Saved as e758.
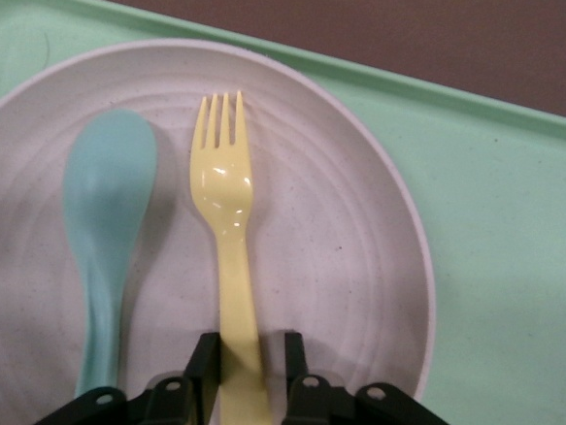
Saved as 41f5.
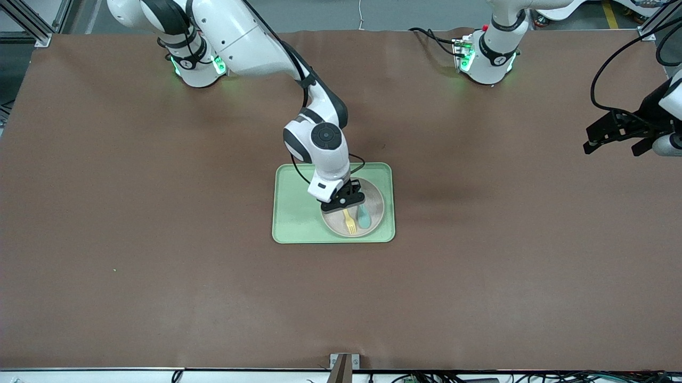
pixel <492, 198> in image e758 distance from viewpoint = 16.4 centimetres
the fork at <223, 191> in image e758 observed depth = 15.0 centimetres
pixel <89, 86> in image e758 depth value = 14.9 centimetres
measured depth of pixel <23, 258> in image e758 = 15.4 centimetres
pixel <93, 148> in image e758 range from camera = 14.2 centimetres
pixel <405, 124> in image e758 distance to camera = 16.5 centimetres
